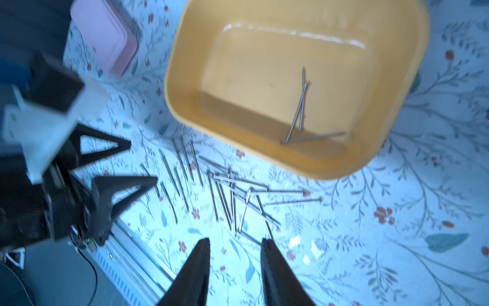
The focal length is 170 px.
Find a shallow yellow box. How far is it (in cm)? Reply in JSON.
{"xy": [245, 46], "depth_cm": 25.1}
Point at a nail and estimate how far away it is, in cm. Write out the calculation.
Position in the image: (191, 141)
Edge pixels: (190, 140), (202, 187)
Size in pixels = √((202 - 190)² + (187 - 140)²) = 49 px
Real size ≈ 7.7 cm
Depth = focal length · real size / size in pixels = 170 · 7.7 / 49 = 26.7 cm
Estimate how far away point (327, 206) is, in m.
0.210
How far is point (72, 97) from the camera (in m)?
0.140
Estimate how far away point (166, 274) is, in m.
0.312
